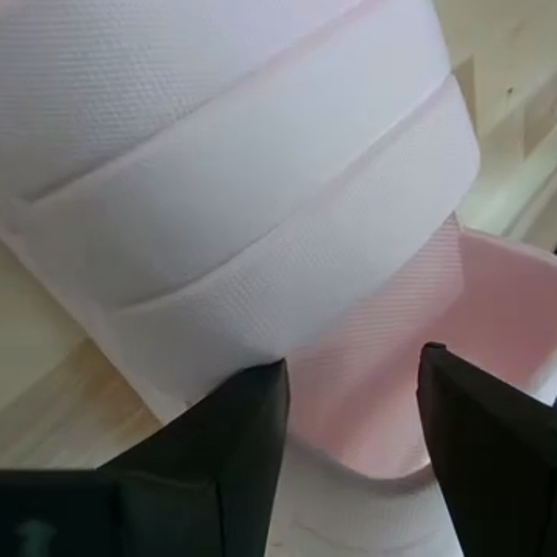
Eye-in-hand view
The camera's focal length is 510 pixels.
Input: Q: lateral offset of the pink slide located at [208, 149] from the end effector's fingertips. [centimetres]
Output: left: 2.4 cm
